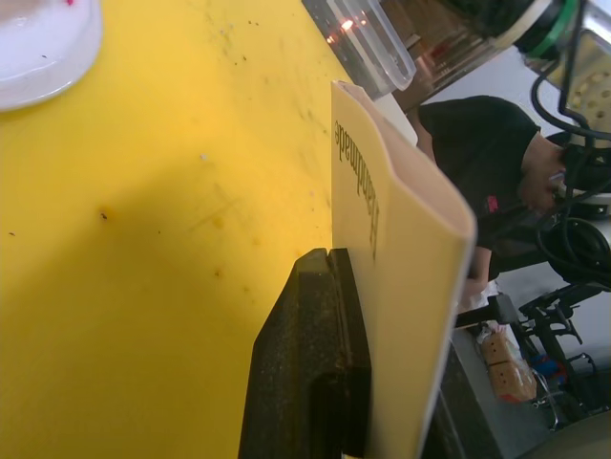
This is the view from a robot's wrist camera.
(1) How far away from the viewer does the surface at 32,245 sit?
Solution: The surface at 32,245 sits about 9.4 centimetres away.
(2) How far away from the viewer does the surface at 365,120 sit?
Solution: The surface at 365,120 sits about 6.8 centimetres away.
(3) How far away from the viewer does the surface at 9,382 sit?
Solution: The surface at 9,382 sits about 8.0 centimetres away.
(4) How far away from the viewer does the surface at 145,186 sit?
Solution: The surface at 145,186 sits about 13.0 centimetres away.
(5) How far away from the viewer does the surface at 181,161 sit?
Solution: The surface at 181,161 sits about 15.1 centimetres away.
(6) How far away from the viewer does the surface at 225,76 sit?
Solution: The surface at 225,76 sits about 20.4 centimetres away.
